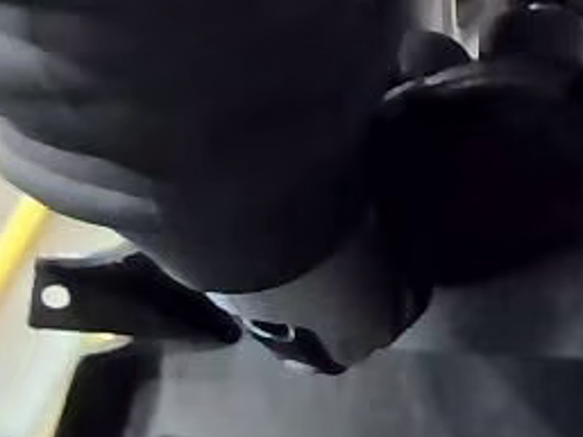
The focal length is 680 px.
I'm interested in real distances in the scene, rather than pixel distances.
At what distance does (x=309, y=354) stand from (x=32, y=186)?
4.7cm

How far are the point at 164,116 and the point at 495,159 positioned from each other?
4.3cm

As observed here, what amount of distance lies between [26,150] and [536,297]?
2.57 inches

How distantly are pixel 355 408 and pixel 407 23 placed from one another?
69 mm

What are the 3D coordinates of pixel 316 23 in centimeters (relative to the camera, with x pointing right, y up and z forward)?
(0.2, 1.7, 5.9)

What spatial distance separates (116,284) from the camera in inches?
6.07

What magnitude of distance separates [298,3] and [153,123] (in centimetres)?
1.7

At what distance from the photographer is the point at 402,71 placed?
8.9cm

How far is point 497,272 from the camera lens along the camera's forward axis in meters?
0.094

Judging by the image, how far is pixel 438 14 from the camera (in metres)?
0.111

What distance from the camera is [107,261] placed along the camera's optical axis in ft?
0.507

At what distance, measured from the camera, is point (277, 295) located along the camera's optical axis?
0.086 metres

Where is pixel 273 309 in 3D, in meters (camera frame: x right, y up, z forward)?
(-0.002, -0.012, 0.090)

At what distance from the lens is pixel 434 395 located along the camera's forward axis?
110 millimetres

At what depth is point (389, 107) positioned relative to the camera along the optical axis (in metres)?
0.080

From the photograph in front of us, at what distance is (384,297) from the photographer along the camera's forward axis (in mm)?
95

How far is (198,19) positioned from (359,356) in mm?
64

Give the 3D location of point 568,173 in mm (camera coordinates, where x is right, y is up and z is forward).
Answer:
(35, 6, 83)
